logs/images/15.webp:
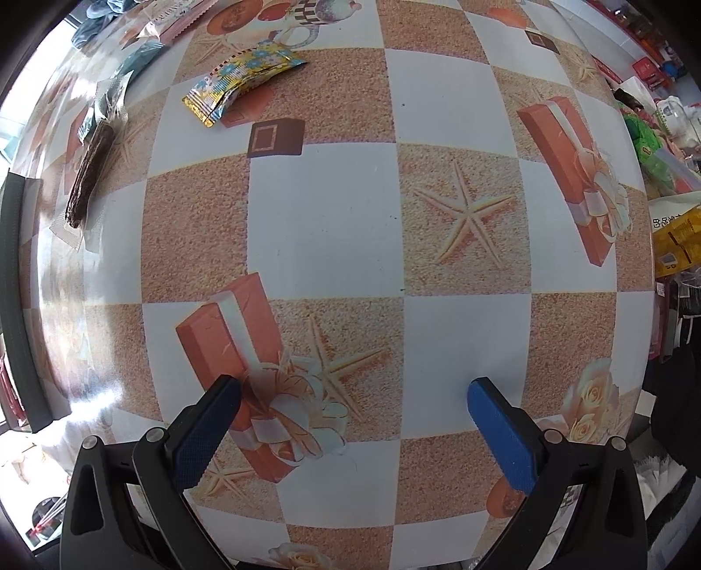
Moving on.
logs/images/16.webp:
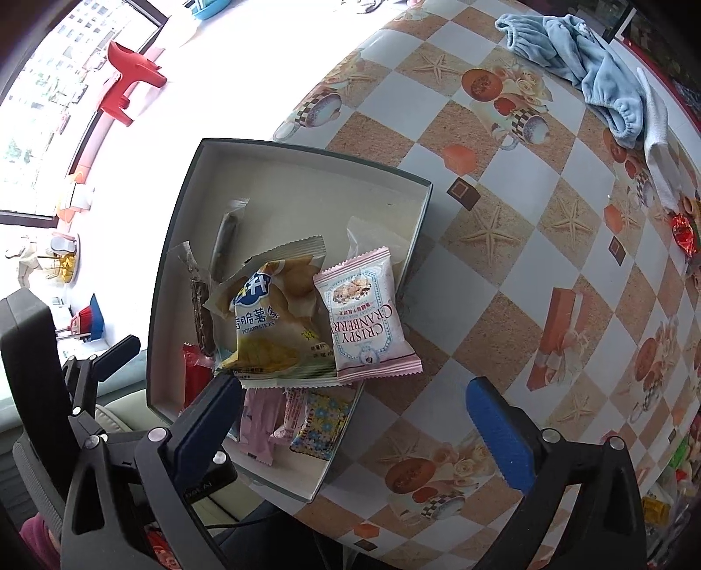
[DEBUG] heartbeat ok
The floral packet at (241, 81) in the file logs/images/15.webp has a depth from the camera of 3.7 in.
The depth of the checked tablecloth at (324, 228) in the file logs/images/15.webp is 4.3 in.
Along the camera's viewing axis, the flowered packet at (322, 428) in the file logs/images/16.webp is 7.7 in out.
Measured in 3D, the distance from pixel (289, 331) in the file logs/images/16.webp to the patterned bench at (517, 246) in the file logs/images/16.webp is 7.5 in.
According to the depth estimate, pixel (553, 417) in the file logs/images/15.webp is 4.3 in from the camera.
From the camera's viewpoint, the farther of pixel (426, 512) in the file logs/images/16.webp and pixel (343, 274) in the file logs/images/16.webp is pixel (426, 512) in the file logs/images/16.webp.
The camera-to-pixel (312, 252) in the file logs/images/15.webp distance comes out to 4.3 in.
